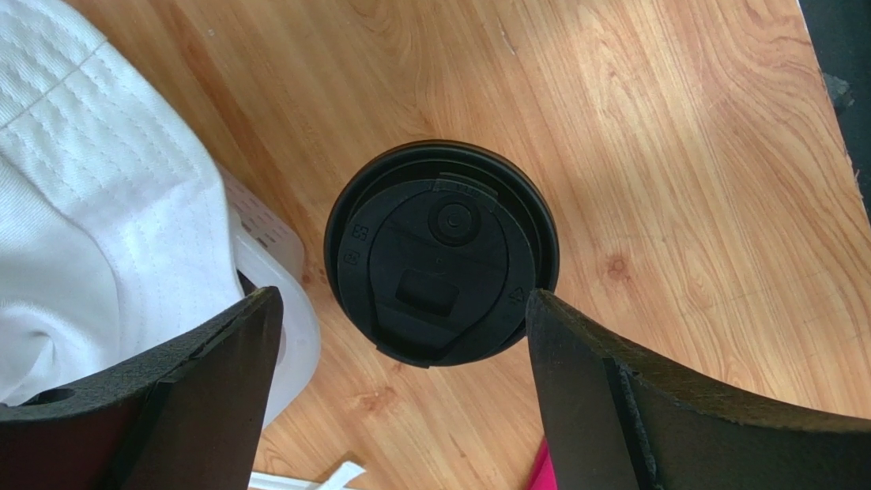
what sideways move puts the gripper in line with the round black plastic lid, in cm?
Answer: right by 1.2 cm
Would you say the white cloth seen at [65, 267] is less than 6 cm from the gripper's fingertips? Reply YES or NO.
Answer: NO
